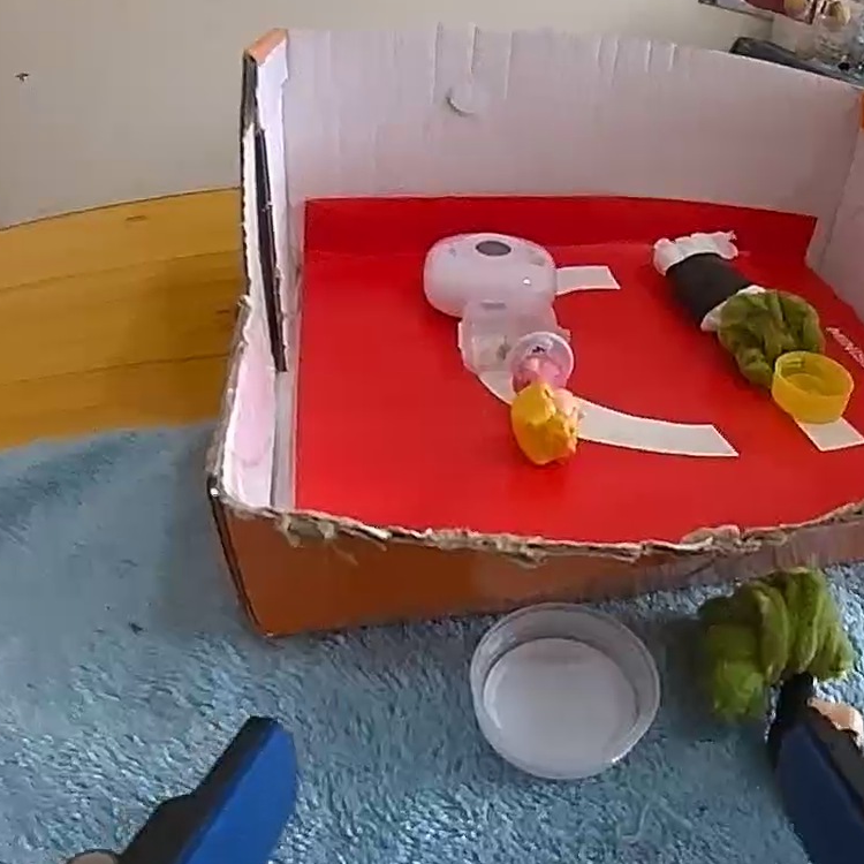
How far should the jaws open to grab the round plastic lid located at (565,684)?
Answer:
4.1 centimeters
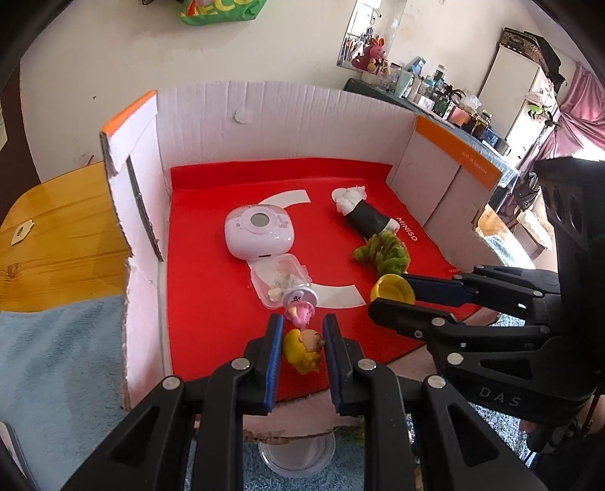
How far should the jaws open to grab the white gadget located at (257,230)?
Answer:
4.9 centimeters
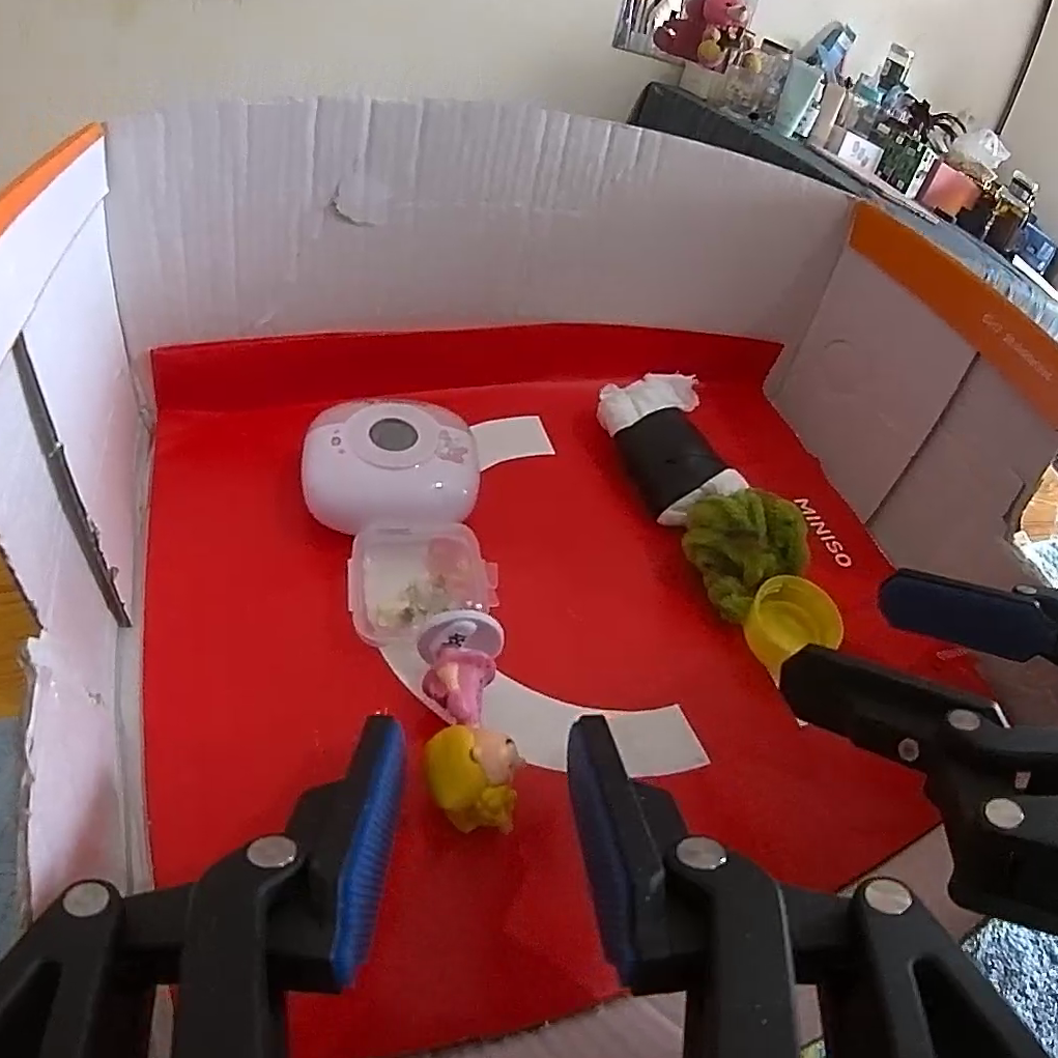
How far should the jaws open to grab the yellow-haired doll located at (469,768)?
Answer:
1.7 centimeters
